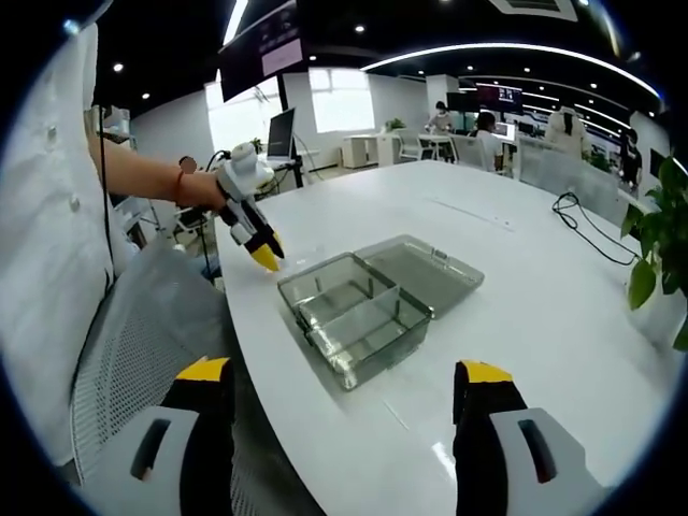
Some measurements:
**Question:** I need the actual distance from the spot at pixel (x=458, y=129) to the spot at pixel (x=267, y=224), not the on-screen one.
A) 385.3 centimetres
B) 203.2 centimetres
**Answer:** A

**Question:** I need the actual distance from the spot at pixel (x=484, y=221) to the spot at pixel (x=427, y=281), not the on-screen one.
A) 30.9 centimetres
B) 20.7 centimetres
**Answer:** A

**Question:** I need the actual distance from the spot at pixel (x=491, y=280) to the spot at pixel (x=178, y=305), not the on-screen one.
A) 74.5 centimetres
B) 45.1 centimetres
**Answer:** B

